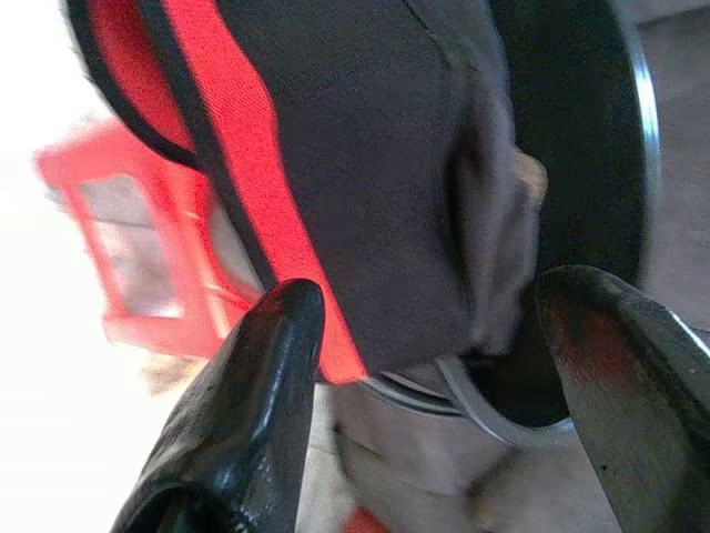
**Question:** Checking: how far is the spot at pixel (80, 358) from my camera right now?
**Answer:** The depth is 71.6 centimetres.

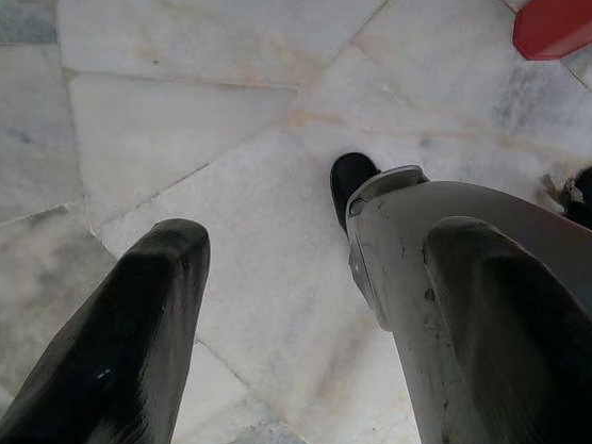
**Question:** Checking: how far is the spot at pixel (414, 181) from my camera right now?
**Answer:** The depth is 28.7 centimetres.

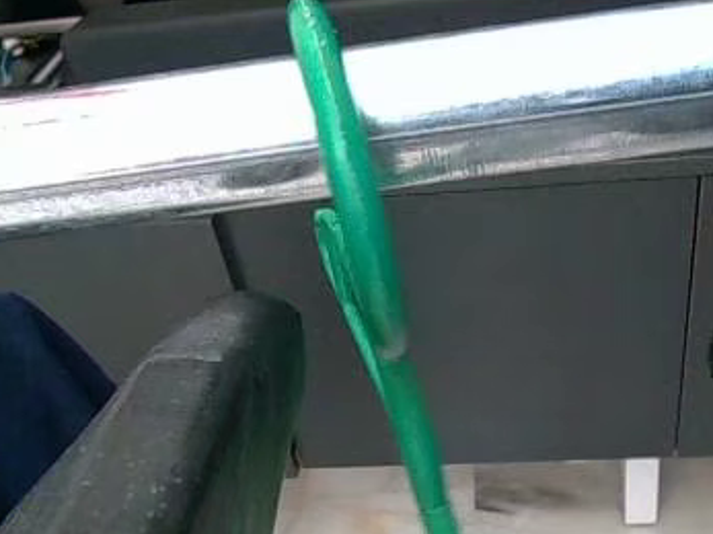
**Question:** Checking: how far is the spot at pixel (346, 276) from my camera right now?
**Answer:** The depth is 10.8 centimetres.

